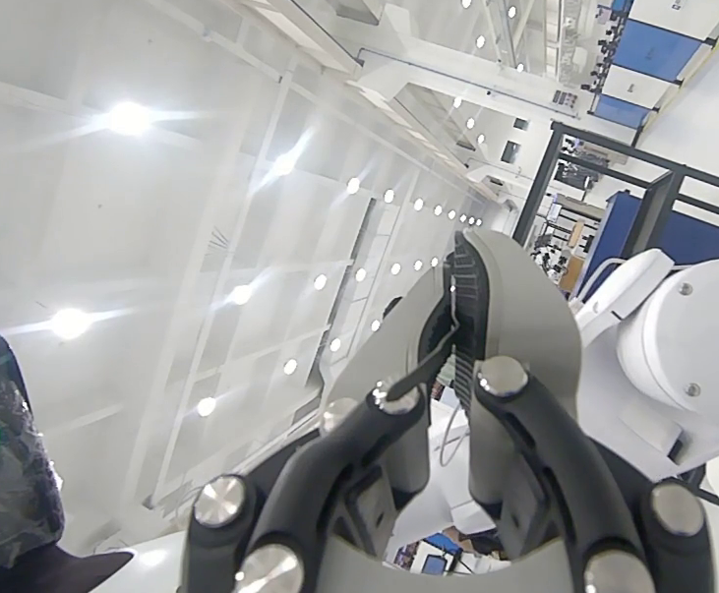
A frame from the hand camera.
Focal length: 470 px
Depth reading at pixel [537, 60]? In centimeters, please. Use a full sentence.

The camera is separated from pixel [537, 60] by 610.1 cm.

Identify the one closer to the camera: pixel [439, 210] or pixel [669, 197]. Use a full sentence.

Looking at pixel [439, 210] and pixel [669, 197], what sits nearer the lens is pixel [669, 197].

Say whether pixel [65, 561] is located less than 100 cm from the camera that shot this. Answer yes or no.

Yes

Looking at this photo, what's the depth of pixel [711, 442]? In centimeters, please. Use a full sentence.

Looking through the camera, pixel [711, 442] is about 23.1 cm away.

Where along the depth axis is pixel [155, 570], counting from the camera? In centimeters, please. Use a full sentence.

From the lens, pixel [155, 570] is about 39.3 cm away.

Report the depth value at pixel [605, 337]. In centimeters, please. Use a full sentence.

Pixel [605, 337] has a depth from the camera of 25.4 cm.

